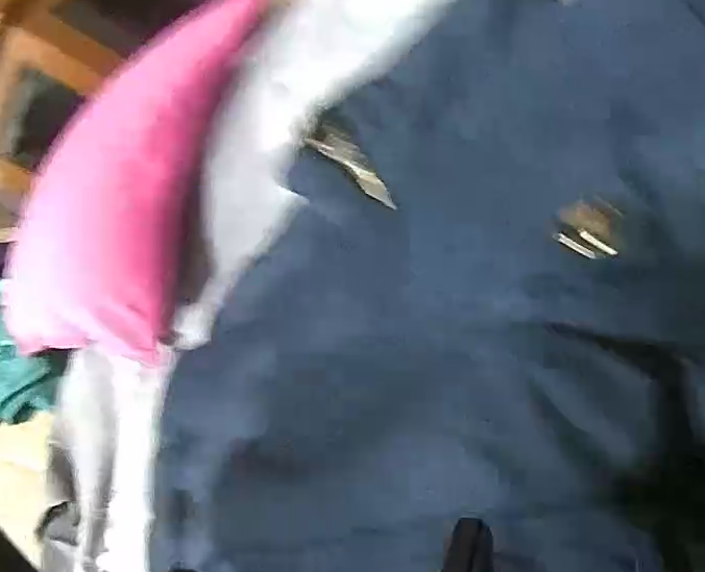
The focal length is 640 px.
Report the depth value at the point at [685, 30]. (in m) 0.170 metres.
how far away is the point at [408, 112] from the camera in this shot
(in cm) 28.2 centimetres.
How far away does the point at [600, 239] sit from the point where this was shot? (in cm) 14.8 centimetres.
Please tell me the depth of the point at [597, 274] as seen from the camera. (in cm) 14.8 centimetres.
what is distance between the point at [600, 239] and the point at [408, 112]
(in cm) 15.4 centimetres.
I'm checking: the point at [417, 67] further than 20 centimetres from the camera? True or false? True.
